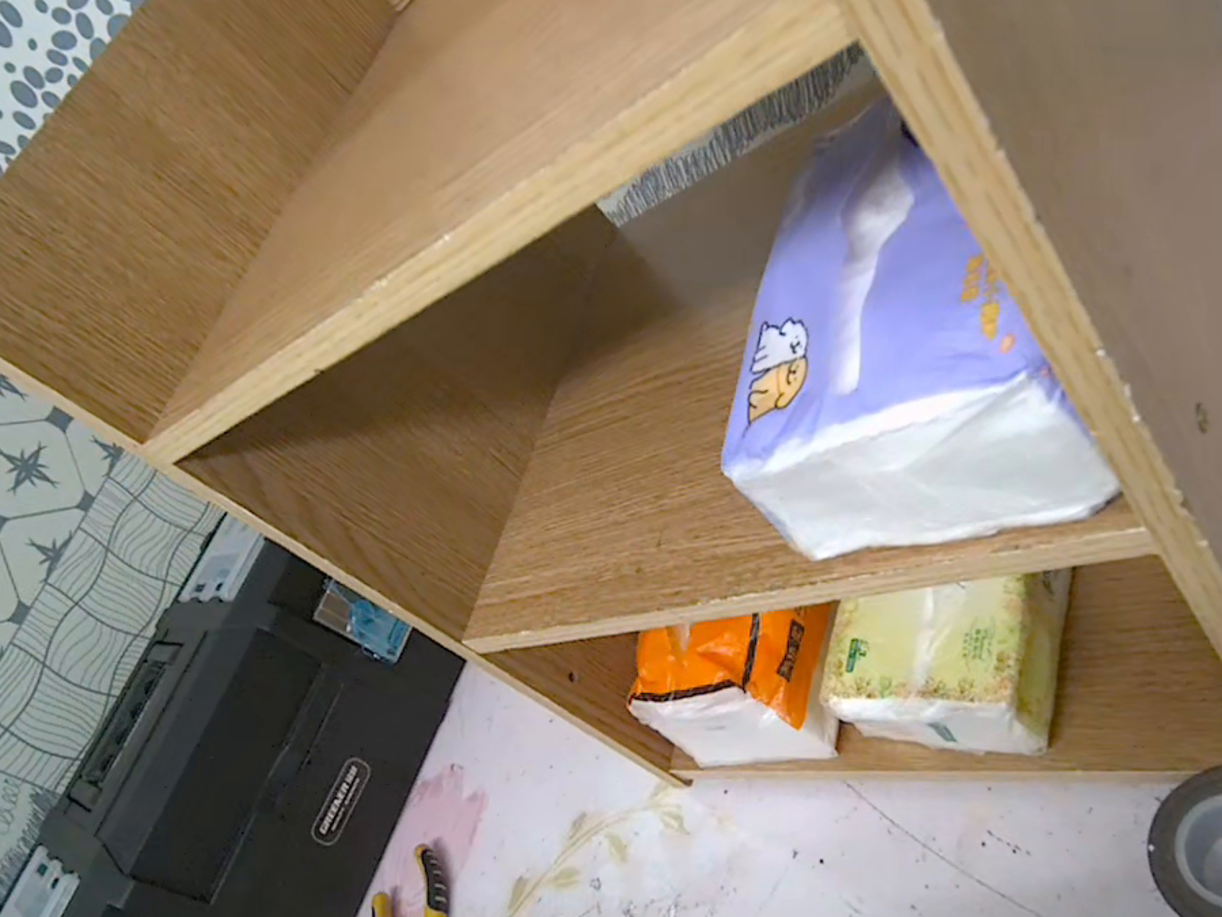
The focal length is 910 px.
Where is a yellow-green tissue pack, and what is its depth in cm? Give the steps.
Pixel: (941, 656)
Edge pixels: (828, 648), (1056, 663)
Size in the image = √((1056 - 828)² + (663 - 648)²) = 228 px
Real size ≈ 9.7 cm
Depth = focal length × real size / size in the image = 910 × 9.7 / 228 = 38.7 cm
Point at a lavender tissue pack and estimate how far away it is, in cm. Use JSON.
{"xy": [904, 431], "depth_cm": 22.2}
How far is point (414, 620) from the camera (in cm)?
41.4
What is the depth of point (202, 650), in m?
0.647
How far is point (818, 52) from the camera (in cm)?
14.8
